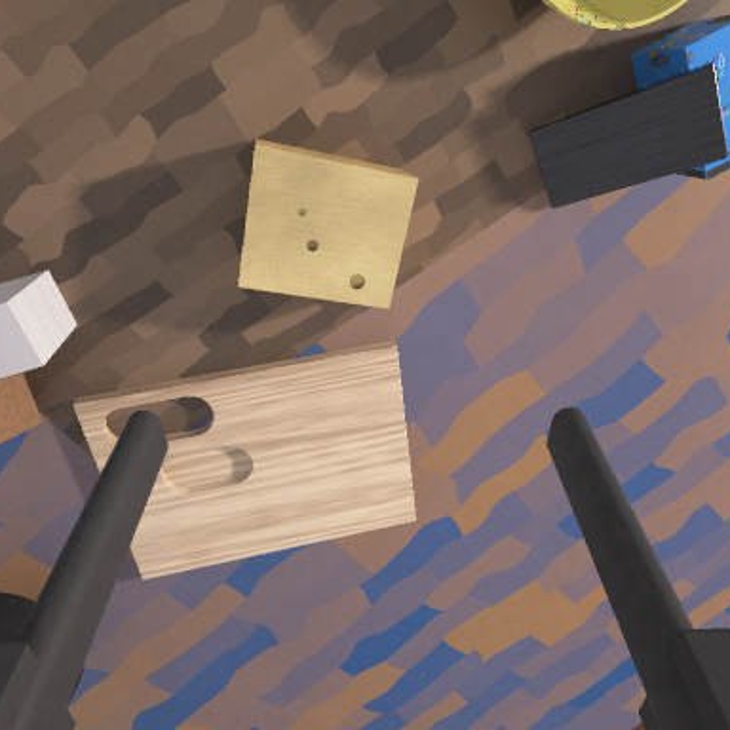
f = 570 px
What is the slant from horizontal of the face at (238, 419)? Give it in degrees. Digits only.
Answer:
0
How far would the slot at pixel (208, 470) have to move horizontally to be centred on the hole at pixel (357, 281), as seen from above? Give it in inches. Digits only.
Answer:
6.7
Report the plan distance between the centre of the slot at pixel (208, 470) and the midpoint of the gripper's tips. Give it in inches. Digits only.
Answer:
7.2
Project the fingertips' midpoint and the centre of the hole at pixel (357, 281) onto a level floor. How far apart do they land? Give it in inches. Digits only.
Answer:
1.6
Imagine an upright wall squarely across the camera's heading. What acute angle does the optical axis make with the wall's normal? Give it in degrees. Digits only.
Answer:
64
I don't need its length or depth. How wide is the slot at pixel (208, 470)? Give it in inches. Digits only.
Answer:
1.2
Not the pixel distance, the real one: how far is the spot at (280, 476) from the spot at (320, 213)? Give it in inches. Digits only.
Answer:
7.7
